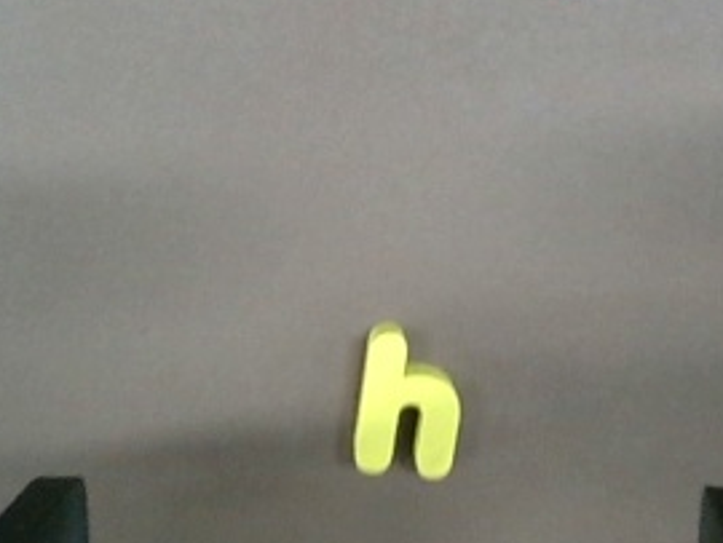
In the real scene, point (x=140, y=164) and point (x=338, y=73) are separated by 0.049 m, point to point.
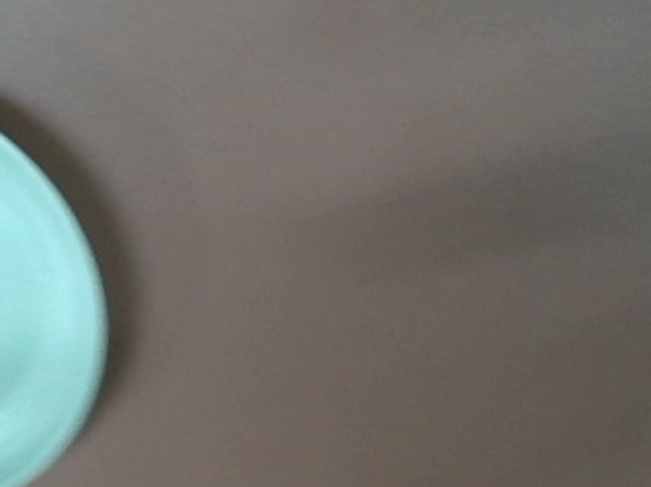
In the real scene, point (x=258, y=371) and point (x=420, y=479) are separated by 0.099 m, point to point.
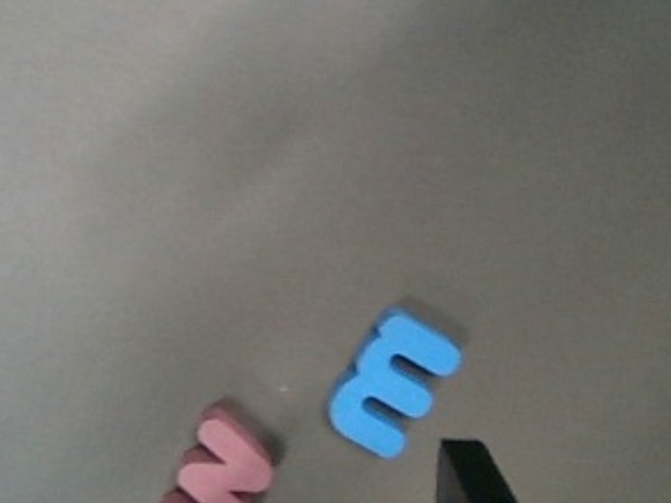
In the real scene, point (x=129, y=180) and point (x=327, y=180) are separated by 0.053 m, point to point.
